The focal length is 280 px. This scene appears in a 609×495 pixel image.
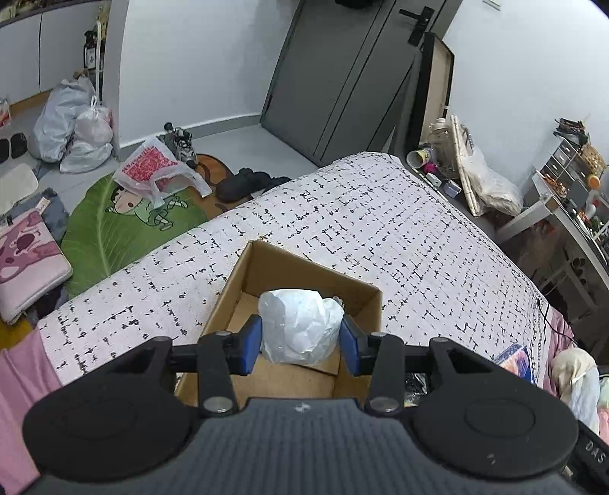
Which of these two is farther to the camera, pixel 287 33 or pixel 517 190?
pixel 287 33

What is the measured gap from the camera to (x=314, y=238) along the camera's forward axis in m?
0.454

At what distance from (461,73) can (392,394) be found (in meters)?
1.270

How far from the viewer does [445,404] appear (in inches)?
2.16

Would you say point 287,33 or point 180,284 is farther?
point 287,33

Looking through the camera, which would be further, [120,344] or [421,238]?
[421,238]

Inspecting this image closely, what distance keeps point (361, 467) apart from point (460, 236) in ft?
2.251

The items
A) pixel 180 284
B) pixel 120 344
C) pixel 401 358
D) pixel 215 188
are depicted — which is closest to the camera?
pixel 401 358

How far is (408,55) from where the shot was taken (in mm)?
945

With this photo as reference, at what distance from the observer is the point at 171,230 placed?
2.972 feet

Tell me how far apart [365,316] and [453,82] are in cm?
112.6

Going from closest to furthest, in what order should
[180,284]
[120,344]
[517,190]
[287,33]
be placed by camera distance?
[120,344] < [180,284] < [517,190] < [287,33]

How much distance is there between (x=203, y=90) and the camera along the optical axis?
1.147 m

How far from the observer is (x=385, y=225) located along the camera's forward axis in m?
0.533

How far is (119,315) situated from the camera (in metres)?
0.264

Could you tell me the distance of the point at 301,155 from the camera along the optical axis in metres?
1.545

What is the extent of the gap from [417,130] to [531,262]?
0.679m

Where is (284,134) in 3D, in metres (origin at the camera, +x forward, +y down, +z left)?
(1.566, -0.703, 0.099)

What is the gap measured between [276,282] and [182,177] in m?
0.871

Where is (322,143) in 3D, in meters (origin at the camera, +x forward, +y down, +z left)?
(1.442, -0.592, -0.112)

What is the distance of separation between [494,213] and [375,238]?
26.48 inches

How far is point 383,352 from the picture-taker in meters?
0.087

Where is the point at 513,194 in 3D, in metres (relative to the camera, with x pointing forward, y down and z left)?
(0.758, -0.206, -0.725)
